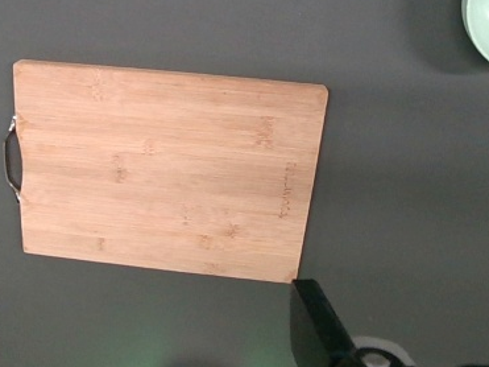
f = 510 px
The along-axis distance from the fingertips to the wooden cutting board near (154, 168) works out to 40.3cm.
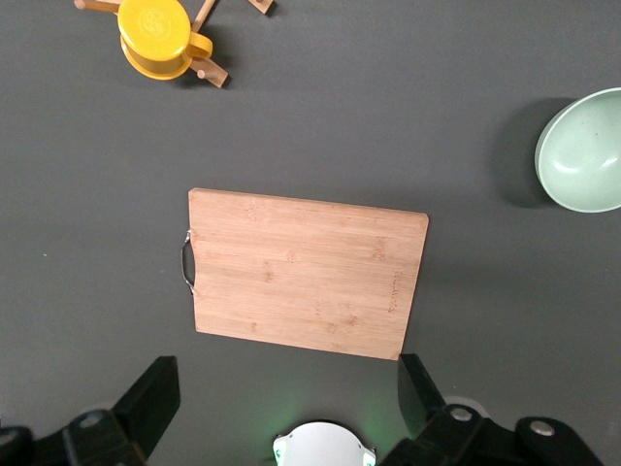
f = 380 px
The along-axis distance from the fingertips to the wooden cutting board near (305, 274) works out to 38.5cm.
